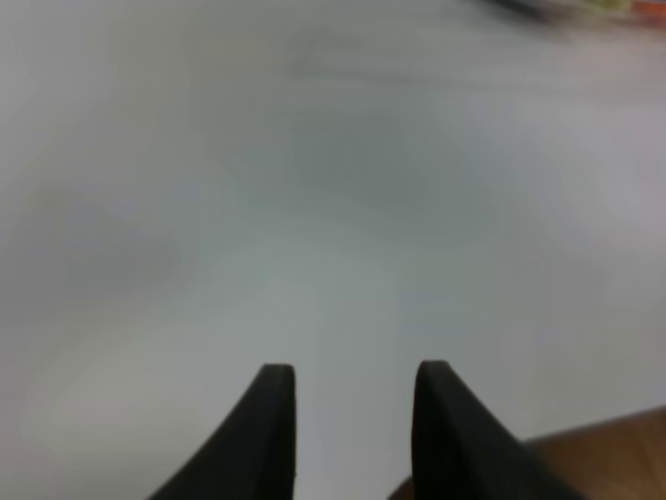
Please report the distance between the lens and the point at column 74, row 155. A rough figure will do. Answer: It's 47 cm away.
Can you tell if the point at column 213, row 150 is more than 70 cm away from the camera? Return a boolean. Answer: False
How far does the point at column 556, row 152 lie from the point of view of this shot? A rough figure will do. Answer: The camera is 50 cm from the point at column 556, row 152.
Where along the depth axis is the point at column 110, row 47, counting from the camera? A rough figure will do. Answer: Somewhere near 54 cm.
